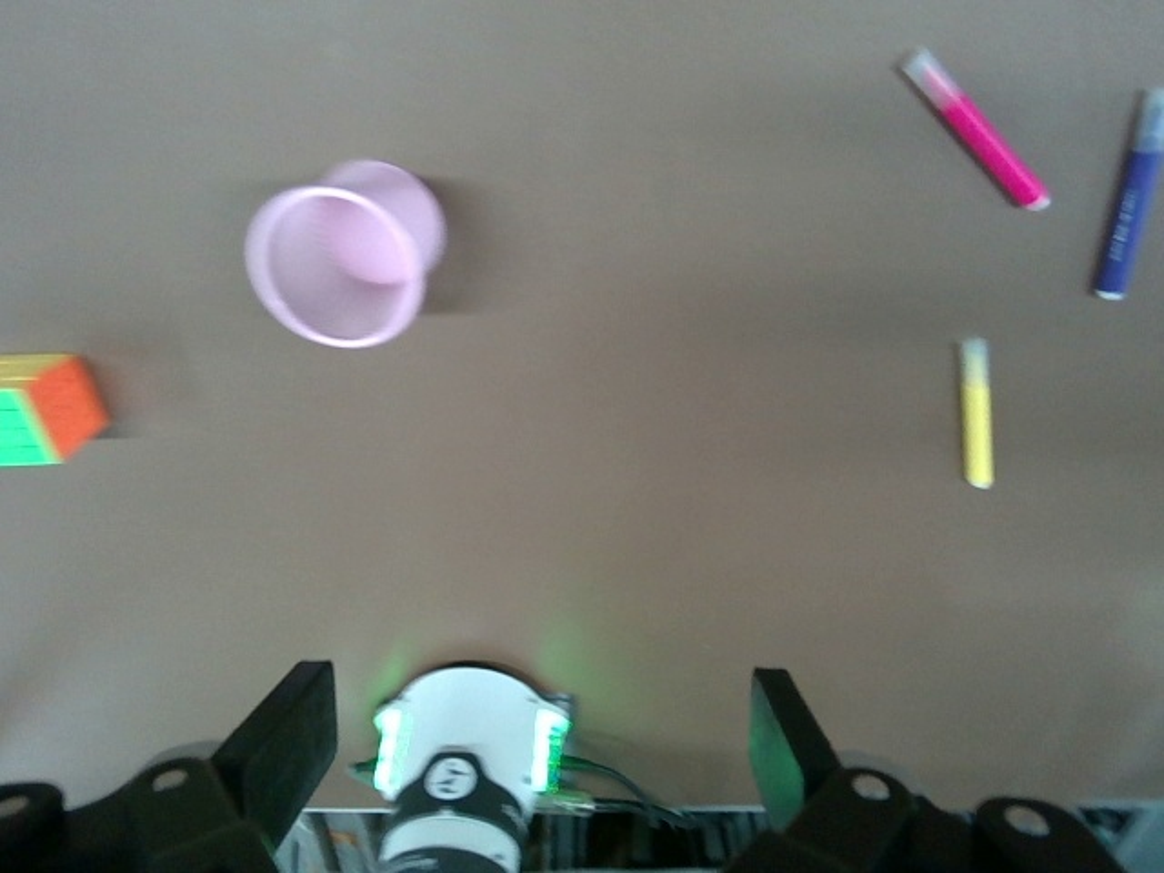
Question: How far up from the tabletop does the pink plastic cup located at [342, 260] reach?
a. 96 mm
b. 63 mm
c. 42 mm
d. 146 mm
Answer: a

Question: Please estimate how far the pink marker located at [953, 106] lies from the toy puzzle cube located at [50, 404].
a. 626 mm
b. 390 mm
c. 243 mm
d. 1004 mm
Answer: a

